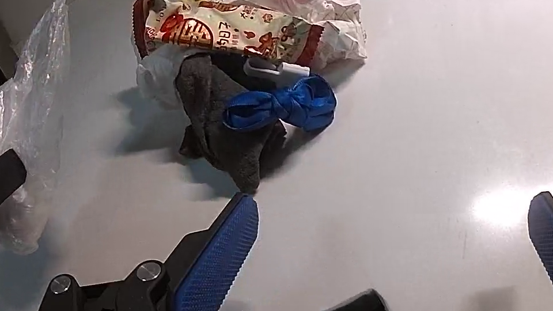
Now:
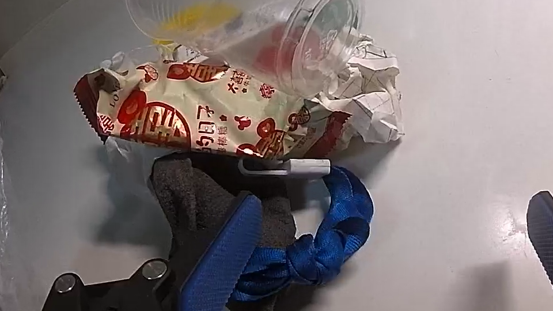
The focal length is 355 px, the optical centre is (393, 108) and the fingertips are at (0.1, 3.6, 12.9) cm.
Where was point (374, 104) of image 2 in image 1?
[342, 26]
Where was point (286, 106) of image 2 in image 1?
[280, 23]
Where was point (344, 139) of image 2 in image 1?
[322, 57]
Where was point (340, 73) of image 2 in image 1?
[319, 8]
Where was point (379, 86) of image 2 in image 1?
[347, 18]
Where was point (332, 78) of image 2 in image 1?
[313, 11]
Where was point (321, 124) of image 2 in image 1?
[304, 35]
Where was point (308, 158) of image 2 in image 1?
[294, 64]
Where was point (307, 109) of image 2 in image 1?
[294, 24]
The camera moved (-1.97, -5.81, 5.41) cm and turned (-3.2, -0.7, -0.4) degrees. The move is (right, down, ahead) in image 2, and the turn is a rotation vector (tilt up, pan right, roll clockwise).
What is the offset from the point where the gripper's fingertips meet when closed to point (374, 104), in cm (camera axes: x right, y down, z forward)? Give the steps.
Match in image 1: (342, 26)
Lens distortion: small
With the camera's turn undone = (342, 26) rotated by (3.2, 0.7, 0.4) degrees = (346, 5)
Parallax in y = 5 − 104 = -99 px
Pixels from centre = 5 − 108 = -103 px
Depth = (focal length × move down − pixels from centre × move ahead) ÷ parallax = (355 × (-5.81) − (-103) × 5.41) ÷ (-99) = (-2062.55 − (-557.23)) ÷ (-99) = -1505.32 ÷ (-99) = 15.2 cm
Right of the camera = (x − centre x) × depth ÷ focal length = (374 − 393) × 15.2 ÷ 355 = -0.8 cm
Down from the camera = (y − centre y) × depth ÷ focal length = (104 − 108) × 15.2 ÷ 355 = -0.2 cm
Offset = (right, down, depth) − fingertips = (-0.8, -0.2, 15.2) − (0.1, 3.6, 12.9) = (-0.9, -3.8, 2.3) cm
Between the fingers? no
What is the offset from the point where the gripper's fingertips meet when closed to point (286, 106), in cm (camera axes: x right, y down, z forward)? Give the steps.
Match in image 1: (280, 23)
Lens distortion: small
With the camera's turn undone = (280, 23) rotated by (3.2, 0.7, 0.4) degrees = (284, 1)
Parallax in y = 1 − 106 = -105 px
Pixels from centre = 1 − 108 = -107 px
Depth = (focal length × move down − pixels from centre × move ahead) ÷ parallax = (355 × (-5.81) − (-107) × 5.41) ÷ (-105) = (-2062.55 − (-578.87)) ÷ (-105) = -1483.68 ÷ (-105) = 14.1 cm
Right of the camera ≈ -4.4 cm
Down from the camera ≈ -0.1 cm
Offset = (right, down, depth) − fingertips = (-4.4, -0.1, 14.1) − (0.1, 3.6, 12.9) = (-4.5, -3.7, 1.2) cm
Between the fingers? no
